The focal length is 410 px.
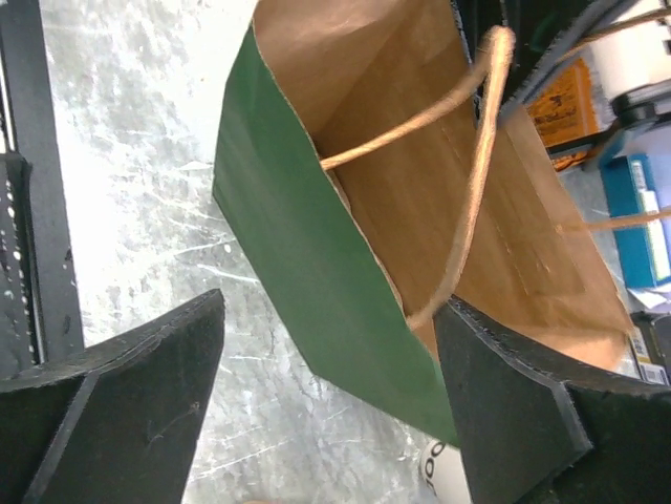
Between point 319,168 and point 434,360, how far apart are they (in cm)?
10.3

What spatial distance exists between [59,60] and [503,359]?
1.523 feet

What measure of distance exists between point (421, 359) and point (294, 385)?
250 millimetres

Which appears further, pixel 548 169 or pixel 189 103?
pixel 189 103

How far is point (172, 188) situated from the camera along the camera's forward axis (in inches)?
15.74

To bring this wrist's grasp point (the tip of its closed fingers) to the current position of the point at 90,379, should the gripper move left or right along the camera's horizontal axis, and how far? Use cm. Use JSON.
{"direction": "left", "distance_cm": 4.0}

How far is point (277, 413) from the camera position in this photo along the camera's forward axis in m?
0.41

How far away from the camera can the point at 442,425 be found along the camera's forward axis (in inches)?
8.56

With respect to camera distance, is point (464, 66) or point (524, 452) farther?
point (464, 66)

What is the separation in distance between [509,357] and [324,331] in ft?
0.73

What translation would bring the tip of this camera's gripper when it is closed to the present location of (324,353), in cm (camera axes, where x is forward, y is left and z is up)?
(18.8, 1.0, -6.6)

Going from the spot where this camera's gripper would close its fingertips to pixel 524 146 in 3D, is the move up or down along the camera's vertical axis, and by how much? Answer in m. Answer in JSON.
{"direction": "up", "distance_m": 0.072}

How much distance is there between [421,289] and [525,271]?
13.6 cm

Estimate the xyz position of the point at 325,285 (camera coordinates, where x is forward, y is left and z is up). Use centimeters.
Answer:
(24.2, 1.1, -2.1)

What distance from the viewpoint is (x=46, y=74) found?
1.239 feet

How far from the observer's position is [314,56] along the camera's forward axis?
225mm

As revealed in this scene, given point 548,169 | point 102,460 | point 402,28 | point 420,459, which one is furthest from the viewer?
point 420,459

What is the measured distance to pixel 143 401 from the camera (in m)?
0.09

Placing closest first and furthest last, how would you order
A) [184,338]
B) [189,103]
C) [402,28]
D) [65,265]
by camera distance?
[184,338] < [402,28] < [65,265] < [189,103]

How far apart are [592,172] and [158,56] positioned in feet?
1.93

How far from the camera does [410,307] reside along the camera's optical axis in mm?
411

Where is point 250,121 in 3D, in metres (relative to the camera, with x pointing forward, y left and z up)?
(0.197, 0.045, 0.061)

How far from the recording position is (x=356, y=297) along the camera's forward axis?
8.51 inches

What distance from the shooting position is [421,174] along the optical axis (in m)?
0.30

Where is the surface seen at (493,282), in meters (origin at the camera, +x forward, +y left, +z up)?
(0.277, -0.101, -0.022)

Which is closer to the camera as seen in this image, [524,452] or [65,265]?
[524,452]

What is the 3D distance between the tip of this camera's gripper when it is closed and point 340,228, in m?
0.05
